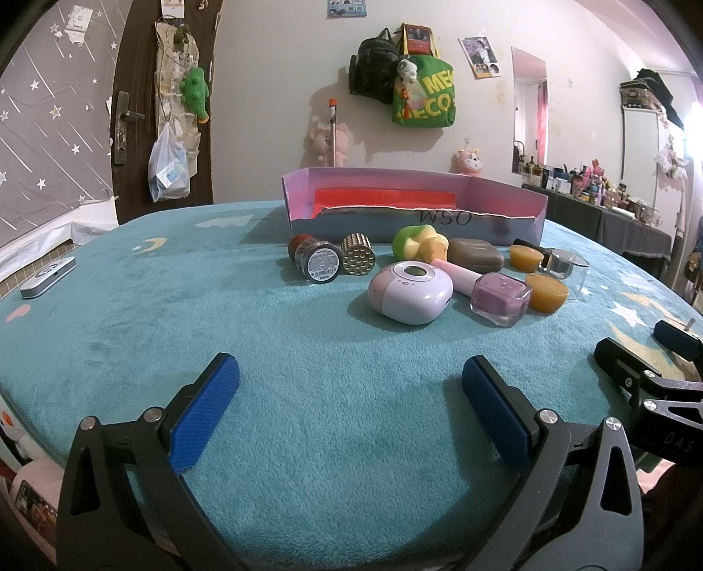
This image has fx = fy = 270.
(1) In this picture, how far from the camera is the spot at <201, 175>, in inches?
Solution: The camera is 46.4 inches from the spot at <201, 175>.
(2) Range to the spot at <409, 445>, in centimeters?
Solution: 8.0 centimeters.
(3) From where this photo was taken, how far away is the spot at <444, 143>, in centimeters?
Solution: It's 127.6 centimeters away.
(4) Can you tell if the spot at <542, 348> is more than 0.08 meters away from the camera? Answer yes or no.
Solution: Yes
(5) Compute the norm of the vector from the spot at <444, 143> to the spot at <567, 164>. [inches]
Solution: Roughly 38.4 inches.
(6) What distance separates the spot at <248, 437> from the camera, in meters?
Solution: The camera is 0.081 meters from the spot at <248, 437>.
